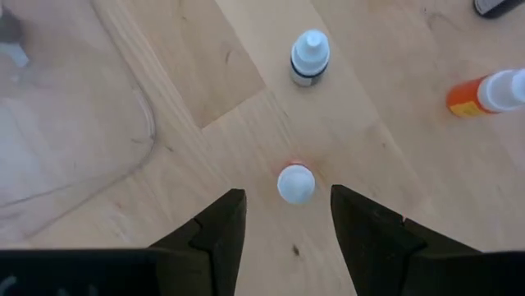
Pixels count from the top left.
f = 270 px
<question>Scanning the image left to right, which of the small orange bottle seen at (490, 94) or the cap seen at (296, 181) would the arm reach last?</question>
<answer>the small orange bottle</answer>
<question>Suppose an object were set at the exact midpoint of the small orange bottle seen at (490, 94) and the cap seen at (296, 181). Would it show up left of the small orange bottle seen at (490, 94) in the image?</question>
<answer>yes</answer>
